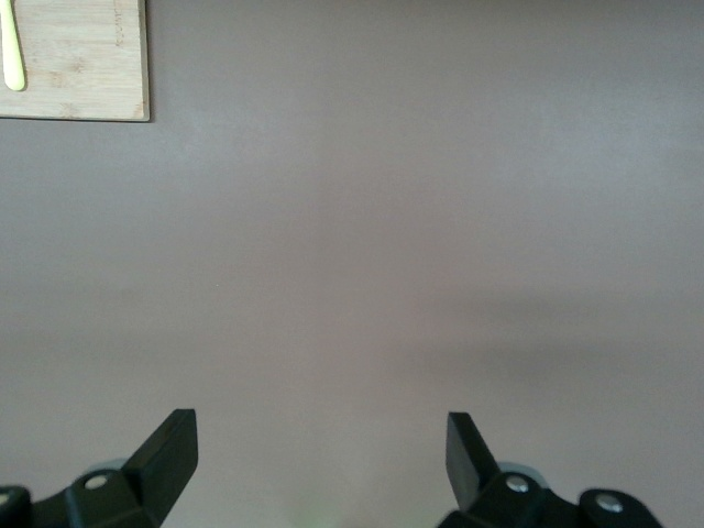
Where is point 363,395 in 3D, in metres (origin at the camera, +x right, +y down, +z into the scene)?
(0.013, 0.192, 0.630)

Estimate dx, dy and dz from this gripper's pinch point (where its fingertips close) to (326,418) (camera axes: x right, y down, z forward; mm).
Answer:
(-32, 169, 473)

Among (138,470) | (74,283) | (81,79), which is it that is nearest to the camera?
(138,470)

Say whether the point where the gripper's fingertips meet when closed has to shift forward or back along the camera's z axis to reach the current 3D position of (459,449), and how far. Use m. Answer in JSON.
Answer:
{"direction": "back", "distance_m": 0.033}

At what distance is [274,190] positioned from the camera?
1.896 ft

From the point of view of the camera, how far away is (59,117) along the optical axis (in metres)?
0.551

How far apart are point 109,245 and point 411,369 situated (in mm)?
464

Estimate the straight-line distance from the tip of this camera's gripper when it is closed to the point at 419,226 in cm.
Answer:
44.9

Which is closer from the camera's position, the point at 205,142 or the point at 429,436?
the point at 205,142

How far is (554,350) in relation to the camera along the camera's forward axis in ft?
2.026

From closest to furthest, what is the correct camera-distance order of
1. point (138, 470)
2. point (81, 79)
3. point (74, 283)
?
point (138, 470) → point (81, 79) → point (74, 283)

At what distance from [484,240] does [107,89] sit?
0.536m

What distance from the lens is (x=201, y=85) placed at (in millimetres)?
553

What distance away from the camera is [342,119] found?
0.561m

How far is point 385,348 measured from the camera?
61.7 centimetres

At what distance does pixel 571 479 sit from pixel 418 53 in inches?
26.20

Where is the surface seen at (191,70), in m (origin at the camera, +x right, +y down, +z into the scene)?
(-0.212, -0.254, 0.550)

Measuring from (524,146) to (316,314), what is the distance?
365mm

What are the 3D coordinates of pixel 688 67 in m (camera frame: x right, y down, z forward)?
(0.434, -0.258, 0.550)

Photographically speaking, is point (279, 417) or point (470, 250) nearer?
point (470, 250)

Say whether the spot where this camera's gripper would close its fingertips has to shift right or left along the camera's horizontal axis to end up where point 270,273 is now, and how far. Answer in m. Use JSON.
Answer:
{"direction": "left", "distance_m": 0.108}

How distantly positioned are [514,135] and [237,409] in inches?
21.82

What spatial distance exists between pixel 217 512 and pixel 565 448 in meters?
0.551

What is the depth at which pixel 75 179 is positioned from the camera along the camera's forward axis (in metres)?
0.575

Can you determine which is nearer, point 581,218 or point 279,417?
point 581,218

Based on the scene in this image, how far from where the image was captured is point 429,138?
56.5 centimetres

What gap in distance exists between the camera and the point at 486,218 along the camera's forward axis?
58.4cm
